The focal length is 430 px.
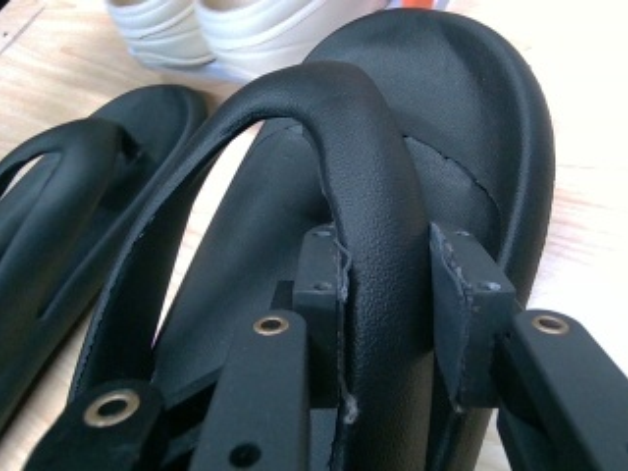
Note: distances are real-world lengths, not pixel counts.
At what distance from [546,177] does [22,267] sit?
235mm

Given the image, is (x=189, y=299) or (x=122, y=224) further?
(x=122, y=224)

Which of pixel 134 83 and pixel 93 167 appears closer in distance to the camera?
pixel 93 167

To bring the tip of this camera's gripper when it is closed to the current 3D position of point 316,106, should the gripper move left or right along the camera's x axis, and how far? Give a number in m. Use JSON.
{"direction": "left", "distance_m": 0.018}

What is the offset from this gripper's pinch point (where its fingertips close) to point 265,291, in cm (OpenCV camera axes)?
(-3.5, 1.3, 3.6)

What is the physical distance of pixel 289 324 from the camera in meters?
0.070

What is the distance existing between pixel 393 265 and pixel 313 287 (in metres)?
0.021

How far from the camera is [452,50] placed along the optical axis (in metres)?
0.154

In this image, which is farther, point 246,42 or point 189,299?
point 246,42

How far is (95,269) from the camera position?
0.241 m

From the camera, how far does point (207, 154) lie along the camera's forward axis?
0.473 feet

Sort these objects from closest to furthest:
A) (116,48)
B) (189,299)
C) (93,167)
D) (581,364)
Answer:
1. (581,364)
2. (189,299)
3. (93,167)
4. (116,48)

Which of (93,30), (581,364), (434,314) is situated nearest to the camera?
(581,364)

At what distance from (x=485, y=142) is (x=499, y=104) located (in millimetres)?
13

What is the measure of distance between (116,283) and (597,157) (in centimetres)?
20.6

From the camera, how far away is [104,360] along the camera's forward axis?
0.469 feet

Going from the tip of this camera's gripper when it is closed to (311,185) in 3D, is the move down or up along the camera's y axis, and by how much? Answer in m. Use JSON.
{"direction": "up", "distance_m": 0.025}

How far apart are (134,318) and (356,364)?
98mm

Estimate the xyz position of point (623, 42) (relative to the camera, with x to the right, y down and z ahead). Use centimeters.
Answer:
(16.1, -10.1, 20.8)

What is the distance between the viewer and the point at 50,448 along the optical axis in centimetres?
5.4

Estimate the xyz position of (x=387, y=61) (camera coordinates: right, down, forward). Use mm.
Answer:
(30, -69, 167)

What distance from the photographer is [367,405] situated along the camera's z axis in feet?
0.269

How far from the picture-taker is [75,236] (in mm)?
231

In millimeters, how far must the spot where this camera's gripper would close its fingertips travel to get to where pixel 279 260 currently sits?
48

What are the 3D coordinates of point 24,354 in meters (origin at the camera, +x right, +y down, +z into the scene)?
(-0.147, 0.061, 0.230)

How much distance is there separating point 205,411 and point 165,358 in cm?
10.5

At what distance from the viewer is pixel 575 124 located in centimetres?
19.8
